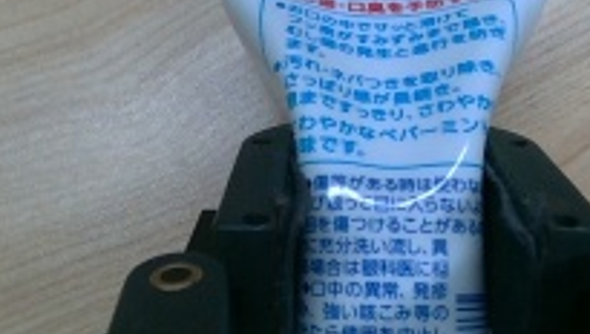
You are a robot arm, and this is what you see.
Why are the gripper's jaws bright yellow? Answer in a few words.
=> They're actually black, not yellow.
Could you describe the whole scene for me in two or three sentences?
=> A black gripper is squeezing a shiny white tube covered in Japanese text, mostly printed in blue. Behind it is a light surface with a wood-grain pattern. The image is somewhat blurry, and light reflects off the tube.
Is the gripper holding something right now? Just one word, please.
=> Yes
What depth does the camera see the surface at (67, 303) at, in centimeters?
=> About 12.8 centimeters from the camera.
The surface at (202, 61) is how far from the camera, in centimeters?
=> Roughly 13.4 centimeters from the viewpoint.
